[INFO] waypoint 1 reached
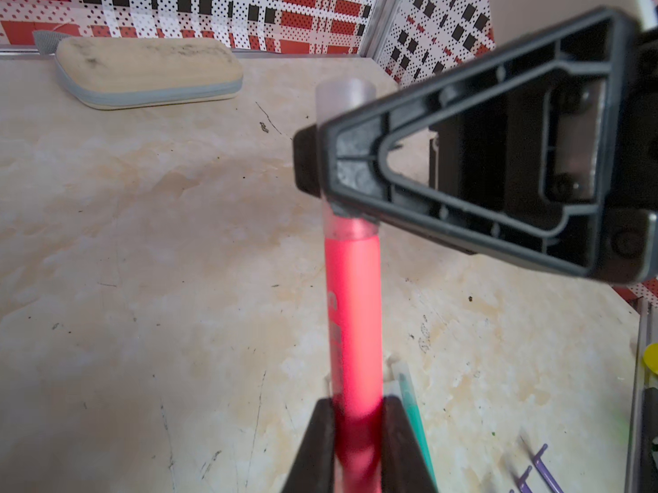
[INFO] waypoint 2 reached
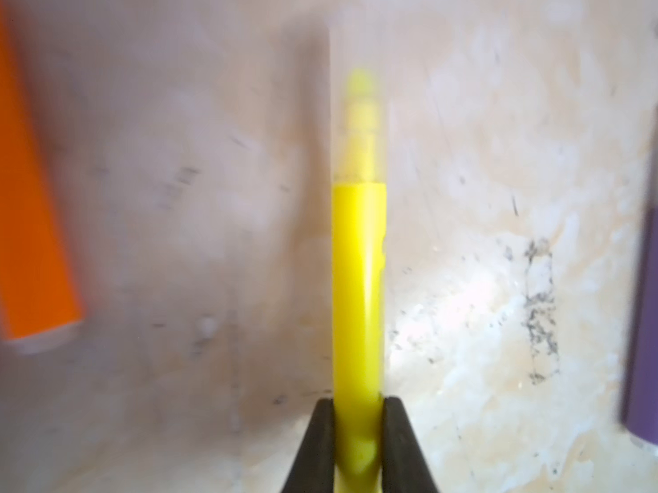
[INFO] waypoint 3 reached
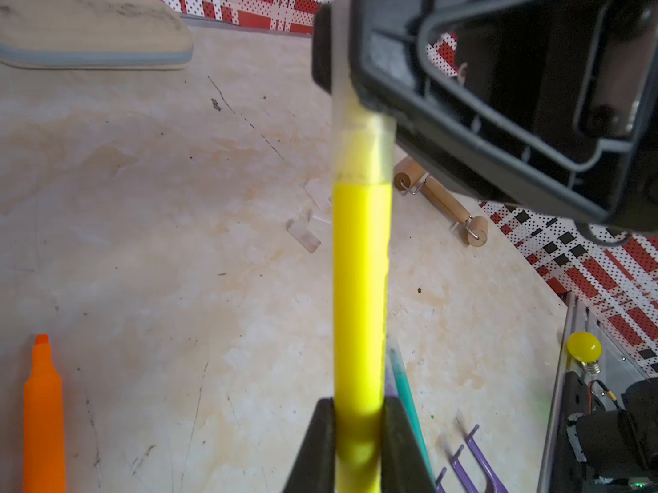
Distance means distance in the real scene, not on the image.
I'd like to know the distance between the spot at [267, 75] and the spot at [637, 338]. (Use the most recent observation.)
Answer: The distance is about 80.5cm.
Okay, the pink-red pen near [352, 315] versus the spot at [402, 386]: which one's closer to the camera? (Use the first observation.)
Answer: I'd say the pink-red pen near [352, 315].
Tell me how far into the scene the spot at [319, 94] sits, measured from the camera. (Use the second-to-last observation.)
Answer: Estimated at 10.2cm.
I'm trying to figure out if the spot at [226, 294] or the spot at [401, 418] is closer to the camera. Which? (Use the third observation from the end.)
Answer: The spot at [401, 418] is the nearer one.
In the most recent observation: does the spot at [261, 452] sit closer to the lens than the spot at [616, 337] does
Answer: Yes.
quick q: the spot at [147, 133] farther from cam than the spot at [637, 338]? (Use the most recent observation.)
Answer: No.
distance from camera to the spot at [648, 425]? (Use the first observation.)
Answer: 32.1cm from the camera.
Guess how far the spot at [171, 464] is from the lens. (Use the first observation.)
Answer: It's 19.4cm away.
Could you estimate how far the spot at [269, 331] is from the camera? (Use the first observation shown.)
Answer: 25.9cm or so.
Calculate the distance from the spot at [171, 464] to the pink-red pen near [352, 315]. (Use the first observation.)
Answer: Straight line: 19.0cm.
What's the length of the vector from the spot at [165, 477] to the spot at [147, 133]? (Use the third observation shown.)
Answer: Estimated: 28.4cm.
